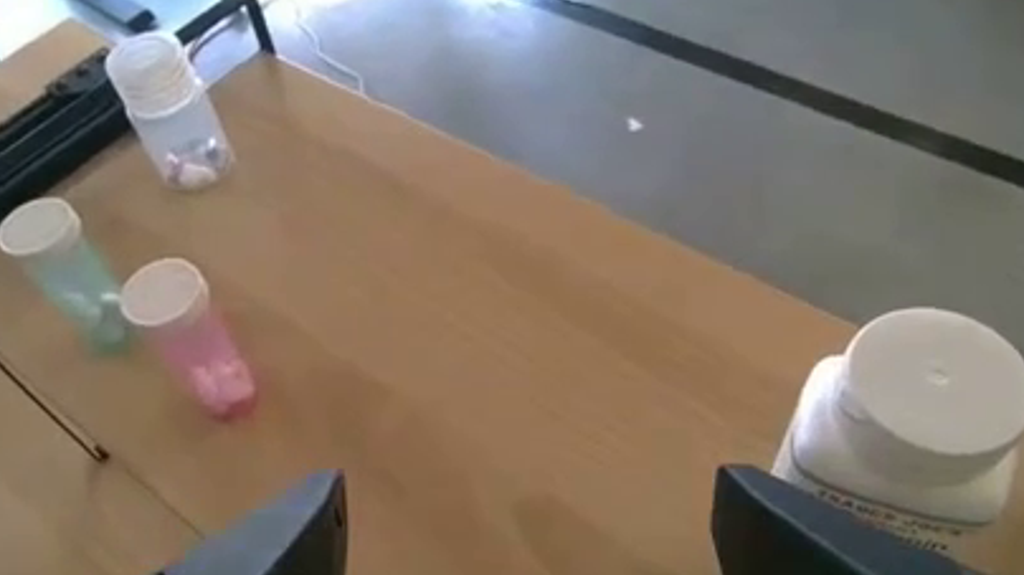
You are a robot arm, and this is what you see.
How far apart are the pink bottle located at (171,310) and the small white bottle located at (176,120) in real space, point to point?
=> Looks like 12 centimeters.
